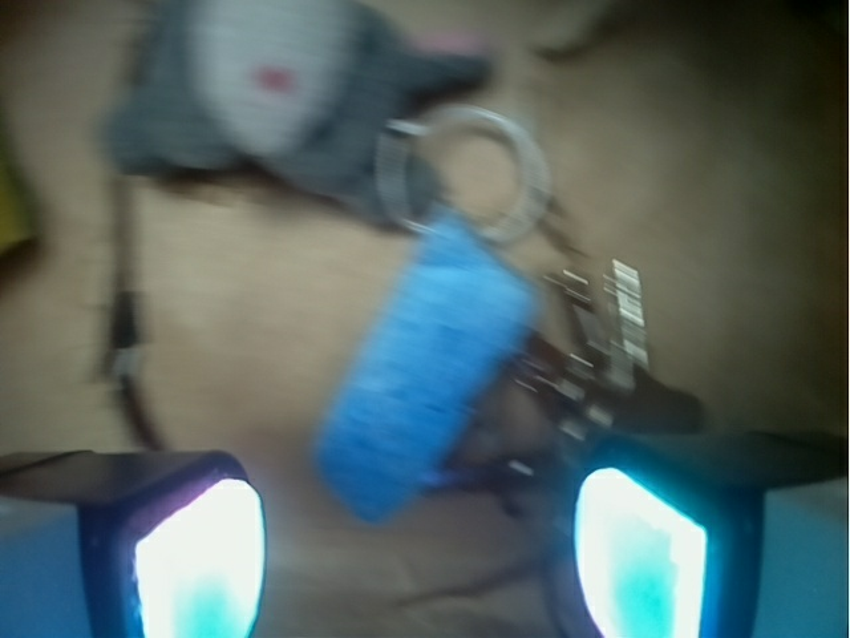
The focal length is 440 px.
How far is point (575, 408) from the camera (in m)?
0.116
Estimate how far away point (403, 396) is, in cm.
9.6
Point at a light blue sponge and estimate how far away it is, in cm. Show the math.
Location: (458, 315)
Edges: (351, 509), (493, 255)
Span in the image = sqrt((493 - 351)**2 + (509 - 255)**2) = 291 px
Physical span ~ 6.6 cm
Distance = focal length * physical span / span in the image = 440 * 6.6 / 291 = 10.0 cm
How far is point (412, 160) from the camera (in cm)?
10.3
